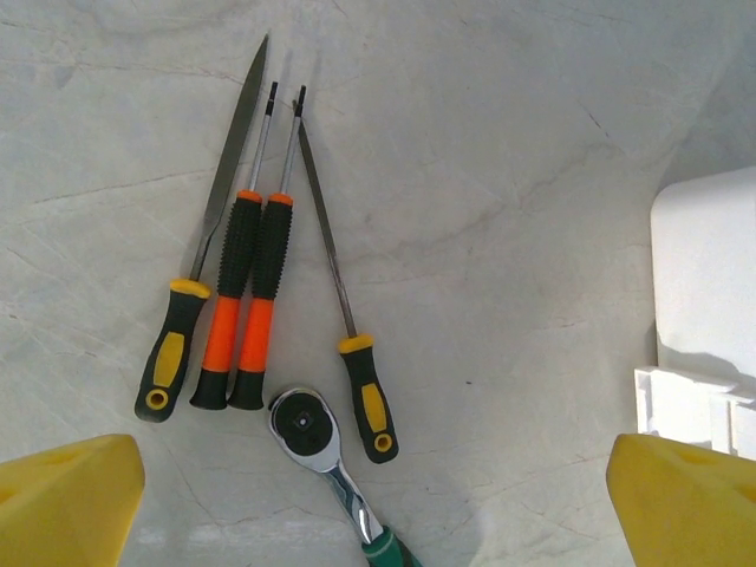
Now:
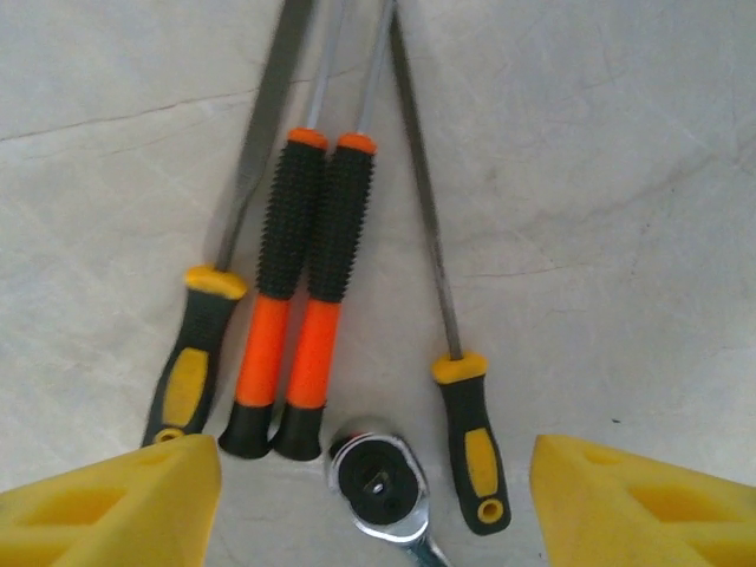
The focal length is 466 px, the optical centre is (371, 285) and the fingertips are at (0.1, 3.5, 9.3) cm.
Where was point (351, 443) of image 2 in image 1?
[284, 395]
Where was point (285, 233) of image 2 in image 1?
[236, 254]
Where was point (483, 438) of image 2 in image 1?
[374, 390]
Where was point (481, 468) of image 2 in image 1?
[374, 411]
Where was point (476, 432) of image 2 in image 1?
[369, 386]
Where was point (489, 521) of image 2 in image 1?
[383, 450]
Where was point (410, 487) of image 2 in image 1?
[326, 427]
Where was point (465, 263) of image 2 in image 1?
[355, 274]
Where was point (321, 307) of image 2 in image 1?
[261, 303]
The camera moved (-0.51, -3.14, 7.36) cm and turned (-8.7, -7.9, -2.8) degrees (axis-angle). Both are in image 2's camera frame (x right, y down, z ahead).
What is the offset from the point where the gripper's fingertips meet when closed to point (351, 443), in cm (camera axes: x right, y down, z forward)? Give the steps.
Same point in image 1: (284, 395)
Lens distortion: small
With the camera's turn undone = (284, 395) rotated by (8.7, 7.9, 2.8) degrees = (347, 318)
Disparity in y = 318 - 443 = -125 px
Pixels from centre = 318 - 285 = 33 px
Depth = (focal length * move down - pixels from centre * move ahead) / disparity = (466 * (-3.14) - 33 * 7.36) / (-125) = (-1463.24 - 242.88) / (-125) = -1706.12 / (-125) = 13.6 cm
Right of the camera = (x - centre x) * depth / focal length = (351 - 371) * 13.6 / 466 = -0.6 cm
Down from the camera = (y - centre y) * depth / focal length = (443 - 285) * 13.6 / 466 = 4.6 cm
From the fingertips = (right, down, depth) - fingertips = (-0.6, 4.6, 13.6) - (0.1, 3.5, 9.3) = (-0.7, 1.1, 4.3) cm
Between the fingers? no
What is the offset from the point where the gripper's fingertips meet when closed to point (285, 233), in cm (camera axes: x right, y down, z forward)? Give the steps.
Same point in image 1: (236, 254)
Lens distortion: small
With the camera's turn undone = (236, 254) rotated by (8.7, 7.9, 2.8) degrees = (305, 179)
Disparity in y = 179 - 233 = -54 px
Pixels from centre = 179 - 285 = -106 px
Depth = (focal length * move down - pixels from centre * move ahead) / disparity = (466 * (-3.14) - (-106) * 7.36) / (-54) = (-1463.24 - (-780.16)) / (-54) = -683.08 / (-54) = 12.6 cm
Right of the camera = (x - centre x) * depth / focal length = (285 - 371) * 12.6 / 466 = -2.3 cm
Down from the camera = (y - centre y) * depth / focal length = (233 - 285) * 12.6 / 466 = -1.4 cm
From the fingertips = (right, down, depth) - fingertips = (-2.3, -1.4, 12.6) - (0.1, 3.5, 9.3) = (-2.4, -4.9, 3.3) cm
Between the fingers? no
